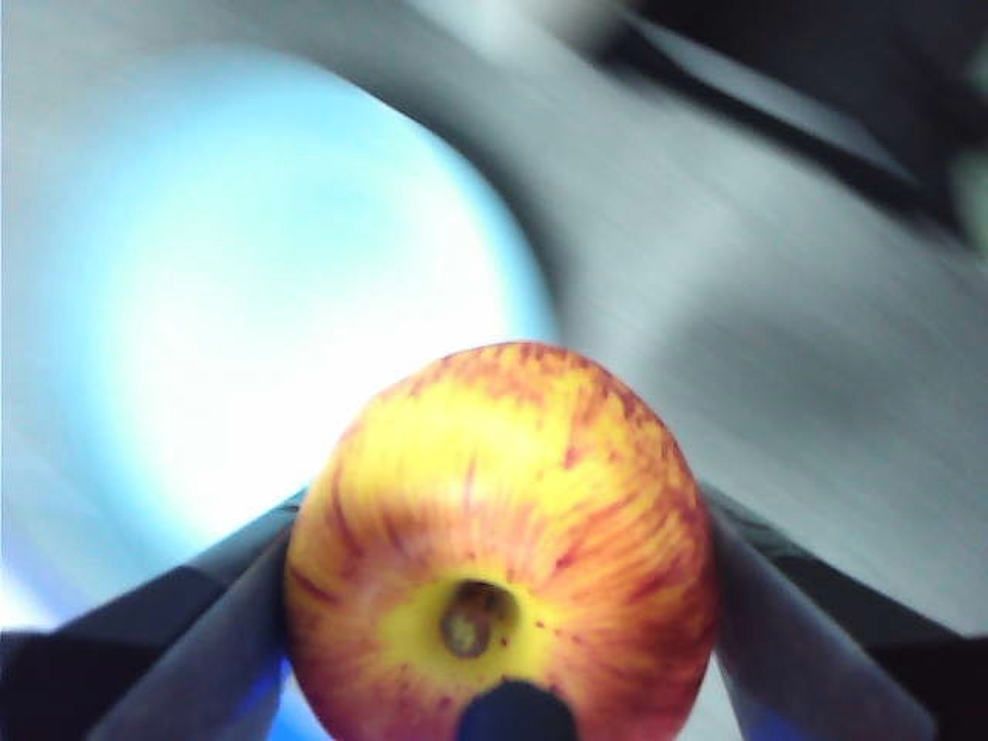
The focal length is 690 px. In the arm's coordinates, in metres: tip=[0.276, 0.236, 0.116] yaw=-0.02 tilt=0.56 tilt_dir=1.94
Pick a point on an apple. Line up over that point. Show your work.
Apple: pixel (502, 542)
Going straight down, the gripper lands at: (505, 502)
Offset right in the picture: about 0.010 m
Offset up in the picture: about -0.003 m
Picture right, in the arm's axes = (cos(yaw), sin(yaw)) = (cos(-0.02), sin(-0.02)) = (1.000, -0.020)
Picture up, in the arm's axes = (-sin(yaw), cos(yaw)) = (0.020, 1.000)
Move = offset right * picture right + offset up * picture up = 0.010 * (1.000, -0.020) + (-0.003) * (0.020, 1.000) = (0.010, -0.003) m
Target = tip + move = (0.276, 0.236) + (0.010, -0.003) = (0.286, 0.233) m
Length of the move = sqrt(0.010^2 + (-0.003)^2) = 0.010 m
Lined up to begin with (within 0.02 m)? 0.010 < 0.02, so yes
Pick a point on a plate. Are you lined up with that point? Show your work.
Plate: pixel (263, 294)
Going straight down, the gripper lands at: (505, 502)
Offset right in the picture: about -0.117 m
Offset up in the picture: about 0.072 m
Picture right, in the arm's axes = (cos(yaw), sin(yaw)) = (cos(-0.02), sin(-0.02)) = (1.000, -0.020)
Picture up, in the arm's axes = (-sin(yaw), cos(yaw)) = (0.020, 1.000)
Move = offset right * picture right + offset up * picture up = -0.117 * (1.000, -0.020) + 0.072 * (0.020, 1.000) = (-0.116, 0.074) m
Target = tip + move = (0.276, 0.236) + (-0.116, 0.074) = (0.160, 0.310) m
Length of the move = sqrt((-0.116)^2 + 0.074^2) = 0.138 m
Lined up (within 0.02 m)? 0.138 >= 0.02, so no
